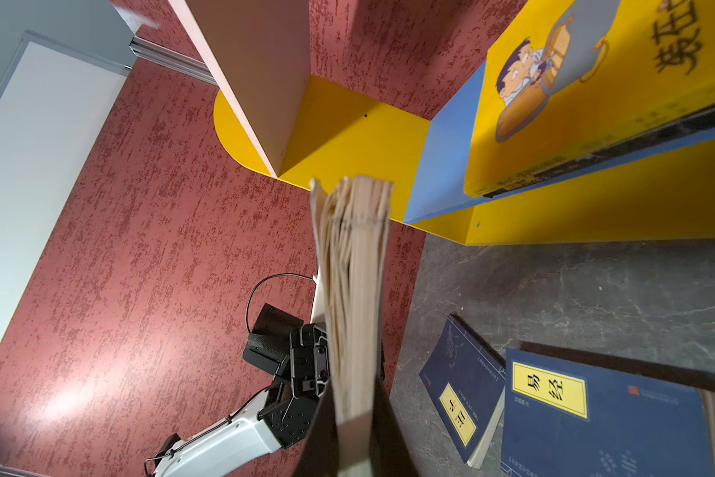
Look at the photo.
To bring the outermost navy book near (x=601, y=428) to the middle of the view, should the viewport pan left or right?
=> right
To centre the yellow cover near (x=604, y=63) in a zoomed-in view, which direction should the image itself be dragged, left or right?
=> left
If you cut the picture in two and binned the half without the outermost navy book, which half, left or right, did you bin?
=> left
If the image centre were the origin and the x-axis pointed right, would the yellow cover near (x=604, y=63)'s x value be negative or positive?
=> positive
